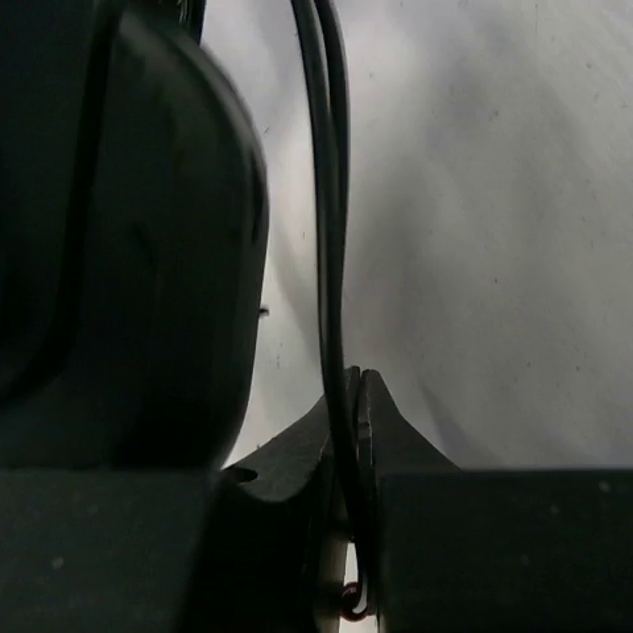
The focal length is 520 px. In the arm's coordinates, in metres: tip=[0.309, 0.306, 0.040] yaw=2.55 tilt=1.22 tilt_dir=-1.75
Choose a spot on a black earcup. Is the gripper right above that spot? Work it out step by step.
Black earcup: at (120, 252)
Spot straight below the gripper: (413, 384)
Gap right in the picture ≈ 0.025 m (measured in the arm's xy plane; from this camera angle, the point appears left of the landing spot)
Gap up in the picture ≈ 0.019 m
Picture right, in the arm's axes = (cos(yaw), sin(yaw)) = (cos(2.55), sin(2.55)) = (-0.830, 0.558)
Picture up, in the arm's axes = (-sin(yaw), cos(yaw)) = (-0.558, -0.830)
Move = gap right × picture right + gap up × picture up = 0.025 × (-0.830, 0.558) + 0.019 × (-0.558, -0.830) = (-0.031, -0.002) m
New position = tip + move = (0.309, 0.306) + (-0.031, -0.002) = (0.278, 0.304) m
Distance to move = √((-0.031)² + (-0.002)²) = 0.031 m
Lined up (within 0.02 m)? 0.031 ≥ 0.02, so no
